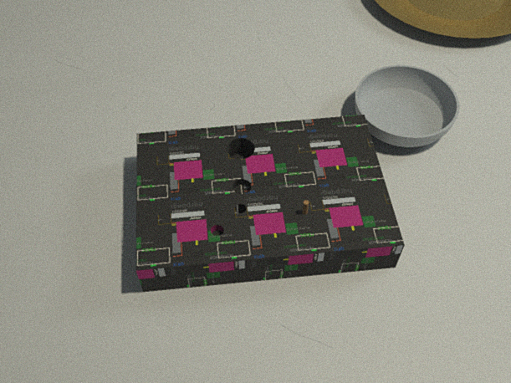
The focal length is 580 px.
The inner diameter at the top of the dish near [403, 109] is 94 millimeters.
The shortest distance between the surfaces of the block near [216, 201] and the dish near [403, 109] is 4 millimeters.
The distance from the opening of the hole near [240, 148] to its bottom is 21 millimeters.
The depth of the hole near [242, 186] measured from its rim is 8 millimeters.
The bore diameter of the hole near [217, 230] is 11 millimeters.
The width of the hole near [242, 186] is 16 millimeters.
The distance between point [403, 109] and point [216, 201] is 228 millimeters.
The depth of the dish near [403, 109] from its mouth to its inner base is 22 millimeters.
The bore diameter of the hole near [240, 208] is 9 millimeters.
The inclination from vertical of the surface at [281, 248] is 90 deg.
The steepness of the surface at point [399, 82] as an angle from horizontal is 57 deg.
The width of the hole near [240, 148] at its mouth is 25 millimeters.
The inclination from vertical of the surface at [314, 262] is 0 deg.
